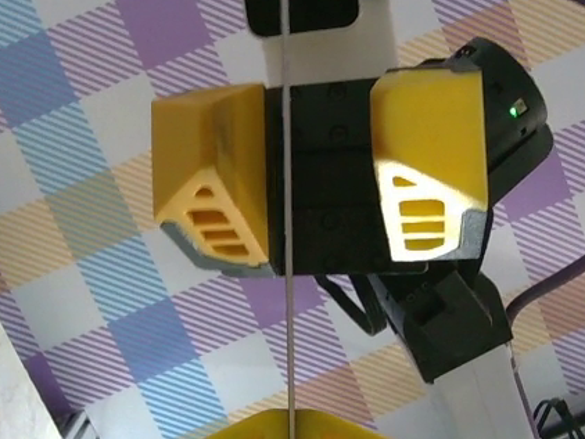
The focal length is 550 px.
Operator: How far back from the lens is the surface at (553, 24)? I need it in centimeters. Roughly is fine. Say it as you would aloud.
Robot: Sixty-eight centimetres
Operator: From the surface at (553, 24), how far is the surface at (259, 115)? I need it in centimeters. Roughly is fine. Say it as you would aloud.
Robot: Sixty-five centimetres
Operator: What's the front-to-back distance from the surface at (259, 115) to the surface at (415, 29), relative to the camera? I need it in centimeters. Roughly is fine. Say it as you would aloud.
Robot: Fifty centimetres
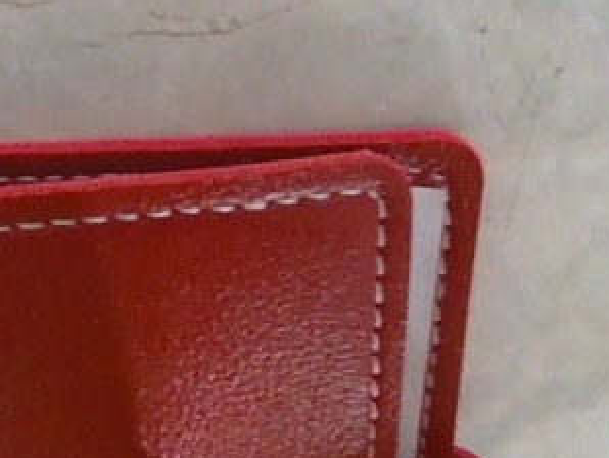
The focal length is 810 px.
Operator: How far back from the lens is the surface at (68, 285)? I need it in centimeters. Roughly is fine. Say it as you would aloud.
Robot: Eight centimetres
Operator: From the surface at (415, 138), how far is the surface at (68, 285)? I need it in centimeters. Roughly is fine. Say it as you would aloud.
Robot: Four centimetres
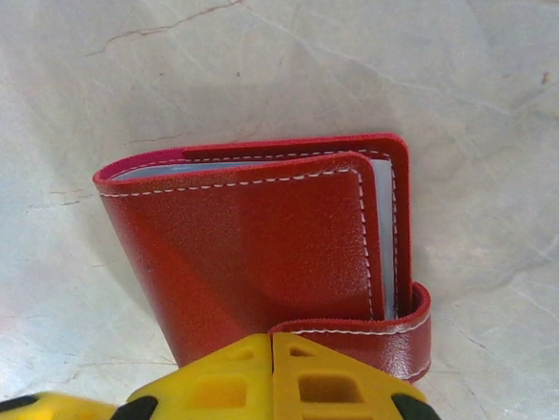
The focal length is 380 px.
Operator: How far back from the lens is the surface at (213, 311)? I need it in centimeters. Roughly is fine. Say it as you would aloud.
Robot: Ten centimetres
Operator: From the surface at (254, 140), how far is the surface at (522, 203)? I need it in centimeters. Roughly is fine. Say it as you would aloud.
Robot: Six centimetres
